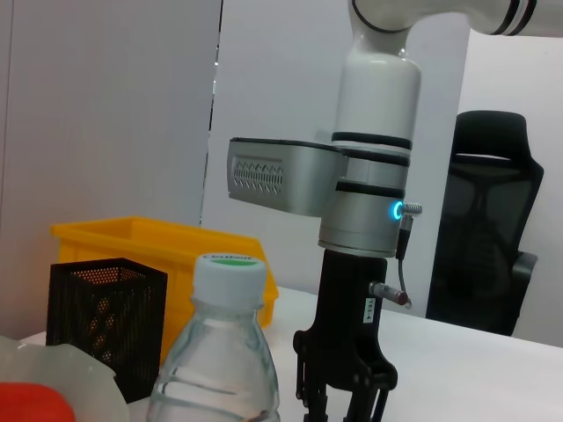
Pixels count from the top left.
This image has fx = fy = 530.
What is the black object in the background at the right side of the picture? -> An office chair
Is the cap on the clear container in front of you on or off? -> On
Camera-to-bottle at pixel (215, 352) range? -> 22.7 centimetres
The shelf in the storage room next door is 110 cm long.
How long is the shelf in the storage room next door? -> The shelf in the storage room next door is 110 cm long.
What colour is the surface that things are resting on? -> White
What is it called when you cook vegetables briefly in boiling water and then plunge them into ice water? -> Blanching
